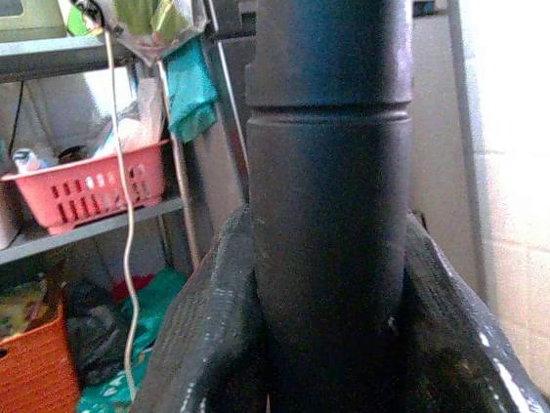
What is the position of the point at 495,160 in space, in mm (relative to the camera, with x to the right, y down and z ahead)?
(568, -118, 999)

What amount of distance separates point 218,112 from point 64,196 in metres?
0.344

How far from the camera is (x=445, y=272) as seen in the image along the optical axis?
64mm

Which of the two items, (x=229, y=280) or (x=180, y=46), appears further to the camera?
(x=180, y=46)

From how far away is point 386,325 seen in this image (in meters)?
0.061

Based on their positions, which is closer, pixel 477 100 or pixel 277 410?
pixel 277 410

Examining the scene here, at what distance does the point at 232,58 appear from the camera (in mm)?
659

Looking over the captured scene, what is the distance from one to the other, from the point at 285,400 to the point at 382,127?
4.6 centimetres

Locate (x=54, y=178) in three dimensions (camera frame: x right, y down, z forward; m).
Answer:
(-0.413, -0.053, 0.739)

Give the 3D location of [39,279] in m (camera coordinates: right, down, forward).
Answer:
(-0.561, 0.174, 0.951)

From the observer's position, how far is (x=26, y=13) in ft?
2.429

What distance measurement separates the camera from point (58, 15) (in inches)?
30.40

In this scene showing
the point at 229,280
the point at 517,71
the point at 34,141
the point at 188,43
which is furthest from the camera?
the point at 34,141

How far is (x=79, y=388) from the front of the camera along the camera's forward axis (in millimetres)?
818

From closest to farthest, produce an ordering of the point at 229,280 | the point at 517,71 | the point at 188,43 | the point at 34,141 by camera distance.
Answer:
the point at 229,280
the point at 188,43
the point at 517,71
the point at 34,141

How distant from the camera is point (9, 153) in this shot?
101.1 centimetres

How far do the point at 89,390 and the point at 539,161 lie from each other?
1.117 metres

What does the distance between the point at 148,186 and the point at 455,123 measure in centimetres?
72.4

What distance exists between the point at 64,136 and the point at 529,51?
119.8cm

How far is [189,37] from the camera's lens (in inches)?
25.79

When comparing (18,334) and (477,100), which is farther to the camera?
(477,100)

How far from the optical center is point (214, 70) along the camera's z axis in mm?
675

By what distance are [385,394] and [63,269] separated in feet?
3.316
